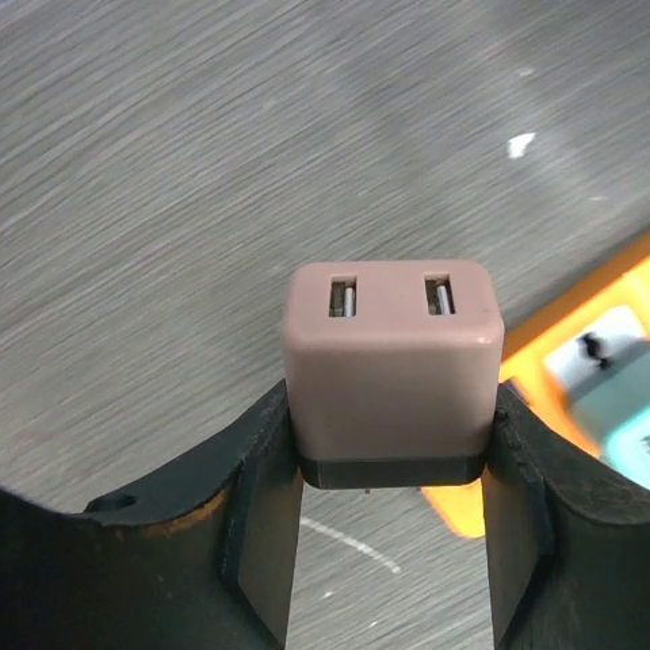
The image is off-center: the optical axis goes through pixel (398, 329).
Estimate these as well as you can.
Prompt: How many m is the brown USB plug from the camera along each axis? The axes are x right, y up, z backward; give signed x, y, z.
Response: [-0.001, 0.001, -0.102]

